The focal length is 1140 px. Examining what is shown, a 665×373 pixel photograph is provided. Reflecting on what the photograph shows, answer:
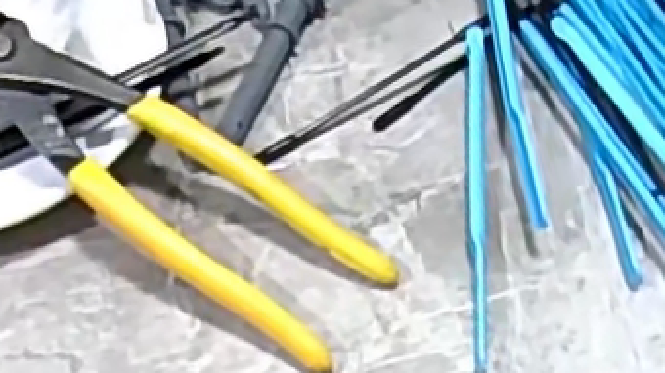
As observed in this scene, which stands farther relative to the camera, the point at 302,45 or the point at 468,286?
the point at 302,45

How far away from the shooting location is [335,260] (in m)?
0.391

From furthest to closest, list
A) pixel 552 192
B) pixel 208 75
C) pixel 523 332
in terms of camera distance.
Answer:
pixel 208 75, pixel 552 192, pixel 523 332

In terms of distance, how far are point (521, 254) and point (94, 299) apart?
0.148m

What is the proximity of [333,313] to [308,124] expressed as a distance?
0.088m

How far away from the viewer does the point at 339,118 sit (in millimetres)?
439

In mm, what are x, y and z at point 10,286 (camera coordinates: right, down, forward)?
(-110, 34, 397)

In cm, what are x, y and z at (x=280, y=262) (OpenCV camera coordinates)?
(-1.8, 2.7, 39.9)

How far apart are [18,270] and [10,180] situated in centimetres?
3.4

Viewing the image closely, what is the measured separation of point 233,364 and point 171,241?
45mm

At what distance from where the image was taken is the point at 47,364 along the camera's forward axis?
379 mm

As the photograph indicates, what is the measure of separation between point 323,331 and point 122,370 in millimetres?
66

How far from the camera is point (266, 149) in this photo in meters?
0.429

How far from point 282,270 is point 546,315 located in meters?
0.092

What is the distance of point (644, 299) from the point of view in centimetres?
38.2

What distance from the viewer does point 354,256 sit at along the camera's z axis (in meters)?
0.386

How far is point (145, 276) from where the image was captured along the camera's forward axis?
398 millimetres

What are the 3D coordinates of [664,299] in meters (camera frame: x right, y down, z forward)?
(0.113, 0.039, 0.382)

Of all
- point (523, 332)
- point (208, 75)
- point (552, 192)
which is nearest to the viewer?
point (523, 332)

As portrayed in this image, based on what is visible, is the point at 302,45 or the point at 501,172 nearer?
the point at 501,172

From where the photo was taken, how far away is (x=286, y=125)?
439mm

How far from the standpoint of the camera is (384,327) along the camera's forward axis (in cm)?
38.0

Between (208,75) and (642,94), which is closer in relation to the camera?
(642,94)
